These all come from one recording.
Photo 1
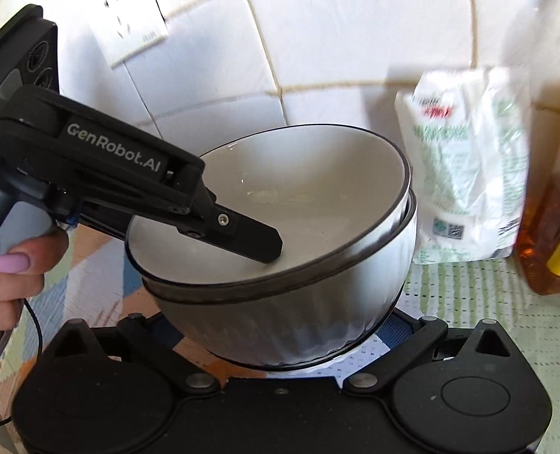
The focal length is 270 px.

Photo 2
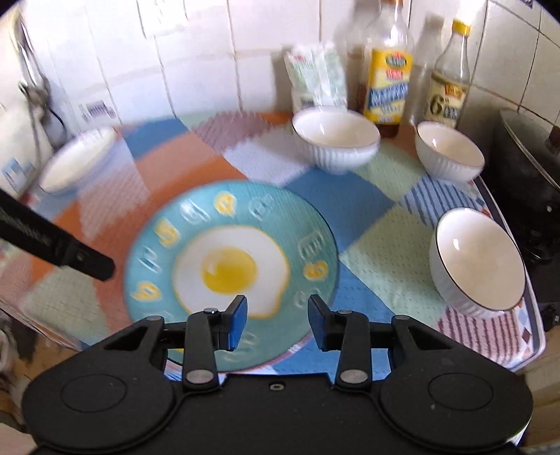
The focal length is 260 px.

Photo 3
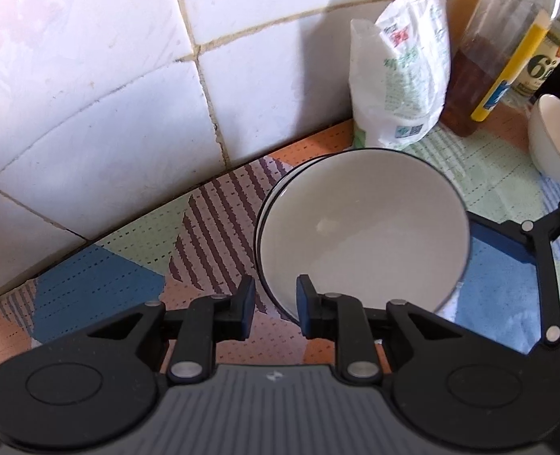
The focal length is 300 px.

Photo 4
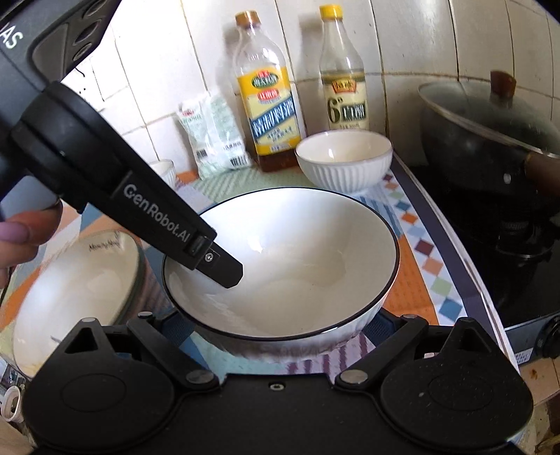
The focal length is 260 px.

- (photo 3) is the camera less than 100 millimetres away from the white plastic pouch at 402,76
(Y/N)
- N.
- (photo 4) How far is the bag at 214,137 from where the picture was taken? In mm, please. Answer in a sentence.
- From the lens, the bag at 214,137 is about 393 millimetres away.
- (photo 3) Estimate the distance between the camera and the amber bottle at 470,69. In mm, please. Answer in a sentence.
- The camera's distance to the amber bottle at 470,69 comes out to 191 millimetres.
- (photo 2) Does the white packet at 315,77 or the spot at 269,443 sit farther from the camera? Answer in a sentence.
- Comparing how far the white packet at 315,77 and the spot at 269,443 are from the camera, the farther is the white packet at 315,77.
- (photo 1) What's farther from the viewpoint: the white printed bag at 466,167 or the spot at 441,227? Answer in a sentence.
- Between the spot at 441,227 and the white printed bag at 466,167, the one that lies farther from the camera is the spot at 441,227.
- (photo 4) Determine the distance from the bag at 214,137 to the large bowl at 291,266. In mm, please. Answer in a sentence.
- The bag at 214,137 and the large bowl at 291,266 are 323 millimetres apart.
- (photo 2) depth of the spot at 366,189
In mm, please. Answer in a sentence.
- The depth of the spot at 366,189 is 319 millimetres.
